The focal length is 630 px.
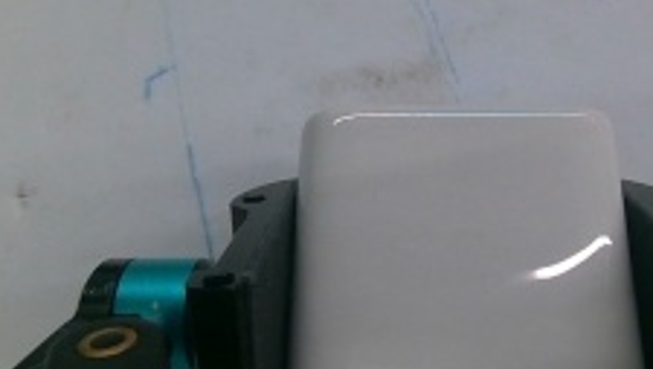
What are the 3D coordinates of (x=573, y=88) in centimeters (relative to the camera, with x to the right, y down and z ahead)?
(5.0, -2.0, 12.5)

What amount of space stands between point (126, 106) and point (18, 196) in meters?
0.026

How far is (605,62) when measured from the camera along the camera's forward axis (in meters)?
0.127

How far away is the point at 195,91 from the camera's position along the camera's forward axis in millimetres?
133

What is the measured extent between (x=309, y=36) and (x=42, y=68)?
0.183ft

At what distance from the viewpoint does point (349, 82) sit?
0.131 meters

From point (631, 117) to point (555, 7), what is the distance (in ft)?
0.100

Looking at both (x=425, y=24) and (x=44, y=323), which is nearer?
(x=44, y=323)

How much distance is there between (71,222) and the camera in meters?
0.123

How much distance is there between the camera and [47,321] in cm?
11.5

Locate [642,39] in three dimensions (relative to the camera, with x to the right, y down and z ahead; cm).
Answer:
(6.7, -3.1, 12.9)

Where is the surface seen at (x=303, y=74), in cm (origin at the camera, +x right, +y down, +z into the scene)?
(-0.4, -2.3, 13.3)

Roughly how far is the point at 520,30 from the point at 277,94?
5.3cm

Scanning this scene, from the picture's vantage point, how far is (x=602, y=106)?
0.122 meters

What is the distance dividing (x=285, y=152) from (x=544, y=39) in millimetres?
59

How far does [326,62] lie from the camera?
0.438 ft

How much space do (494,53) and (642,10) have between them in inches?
1.38

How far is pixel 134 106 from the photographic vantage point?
0.133 metres

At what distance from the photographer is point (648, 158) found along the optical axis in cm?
11.6
